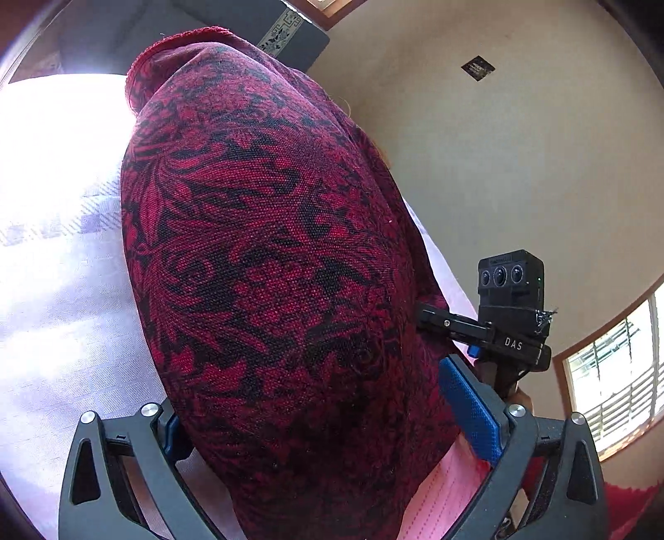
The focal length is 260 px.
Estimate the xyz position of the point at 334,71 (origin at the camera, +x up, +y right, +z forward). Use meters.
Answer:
(1.229, 0.010, 1.124)

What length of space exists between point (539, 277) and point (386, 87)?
5.814 ft

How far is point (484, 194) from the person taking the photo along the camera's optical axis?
1226 mm

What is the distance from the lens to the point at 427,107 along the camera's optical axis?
4.137 feet

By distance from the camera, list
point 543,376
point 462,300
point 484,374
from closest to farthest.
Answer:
1. point 484,374
2. point 462,300
3. point 543,376

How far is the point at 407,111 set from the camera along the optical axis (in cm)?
133.3

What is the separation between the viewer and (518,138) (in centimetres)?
102.2

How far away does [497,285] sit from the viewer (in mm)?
215

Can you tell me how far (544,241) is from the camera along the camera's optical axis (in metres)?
1.078

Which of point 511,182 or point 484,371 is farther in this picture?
point 511,182

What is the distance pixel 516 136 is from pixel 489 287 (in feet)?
4.874

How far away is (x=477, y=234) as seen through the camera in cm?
130.0

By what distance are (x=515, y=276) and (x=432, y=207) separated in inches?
54.01

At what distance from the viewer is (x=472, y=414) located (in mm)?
77

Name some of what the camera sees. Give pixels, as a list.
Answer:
- dark red patterned cloth (270, 258)

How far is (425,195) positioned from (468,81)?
34.42 inches

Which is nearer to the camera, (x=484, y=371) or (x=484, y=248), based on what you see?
(x=484, y=371)

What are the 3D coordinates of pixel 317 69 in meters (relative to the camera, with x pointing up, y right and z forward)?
(1.181, -0.088, 1.059)
